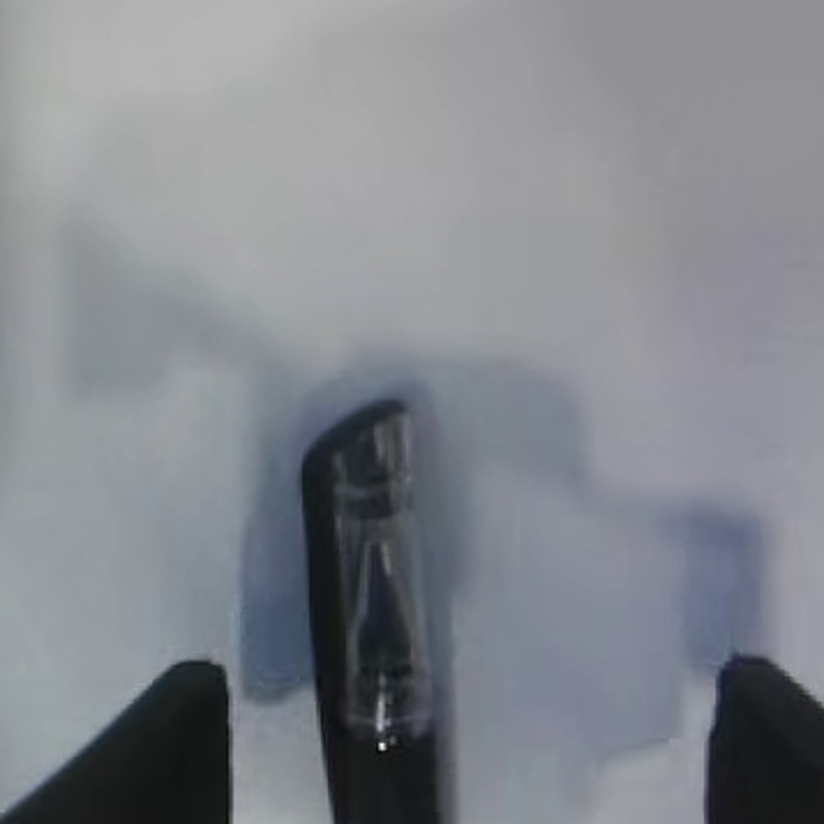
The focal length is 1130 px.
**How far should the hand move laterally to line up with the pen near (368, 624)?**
Left by 1.1 cm.

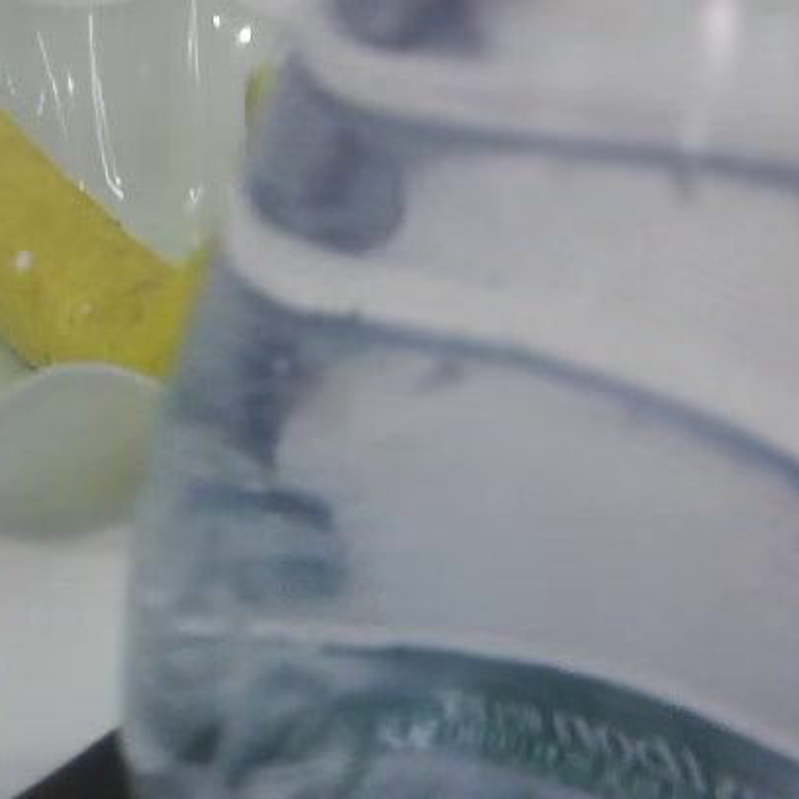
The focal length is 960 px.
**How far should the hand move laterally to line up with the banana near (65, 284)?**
Left by 10.6 cm.

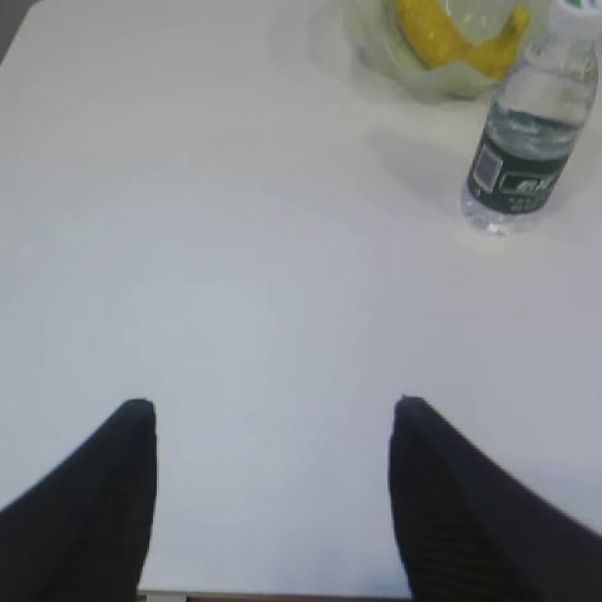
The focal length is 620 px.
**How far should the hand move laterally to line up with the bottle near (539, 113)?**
Right by 16.5 cm.

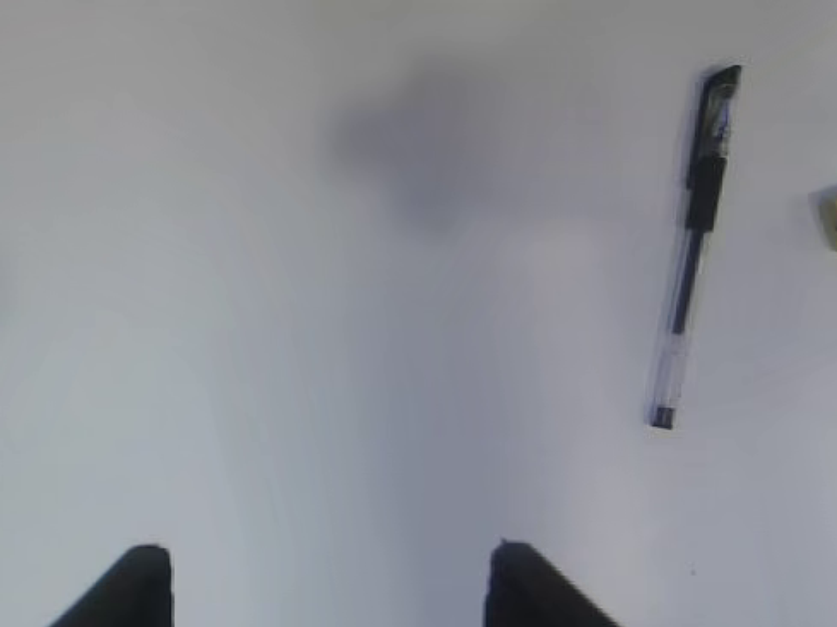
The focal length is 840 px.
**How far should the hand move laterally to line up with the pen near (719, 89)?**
Right by 16.1 cm.

